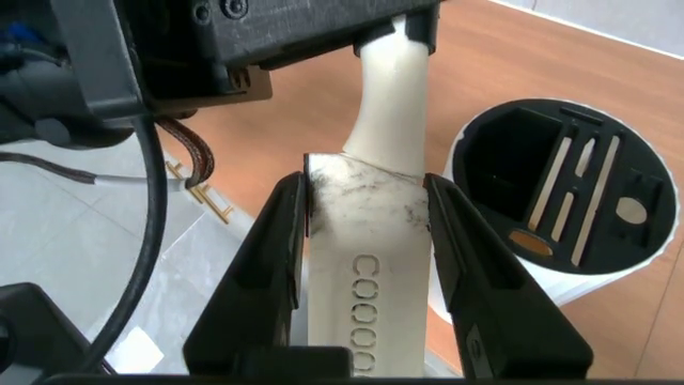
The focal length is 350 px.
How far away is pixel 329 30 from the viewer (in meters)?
0.104

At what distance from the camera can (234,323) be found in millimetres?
72

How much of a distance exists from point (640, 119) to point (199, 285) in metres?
1.359

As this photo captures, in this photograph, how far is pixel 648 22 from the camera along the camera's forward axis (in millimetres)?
565

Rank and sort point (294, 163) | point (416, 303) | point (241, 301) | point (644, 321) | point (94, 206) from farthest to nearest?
1. point (94, 206)
2. point (294, 163)
3. point (644, 321)
4. point (416, 303)
5. point (241, 301)

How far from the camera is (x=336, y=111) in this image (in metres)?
0.594

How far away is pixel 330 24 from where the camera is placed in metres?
0.103

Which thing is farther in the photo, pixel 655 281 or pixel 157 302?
pixel 157 302

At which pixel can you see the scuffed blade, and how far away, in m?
[368,231], 0.121 m

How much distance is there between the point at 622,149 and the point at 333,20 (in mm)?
259

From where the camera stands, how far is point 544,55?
0.628 m

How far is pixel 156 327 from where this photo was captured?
49.51 inches

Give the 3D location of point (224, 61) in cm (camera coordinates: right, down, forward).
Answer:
(-3.6, -4.1, 11.0)

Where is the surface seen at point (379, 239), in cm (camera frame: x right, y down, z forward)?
(1.4, 1.7, 12.1)

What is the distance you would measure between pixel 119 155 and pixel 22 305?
0.812m

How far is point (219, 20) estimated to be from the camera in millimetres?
103

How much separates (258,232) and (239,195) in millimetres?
444

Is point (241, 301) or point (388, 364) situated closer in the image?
point (241, 301)
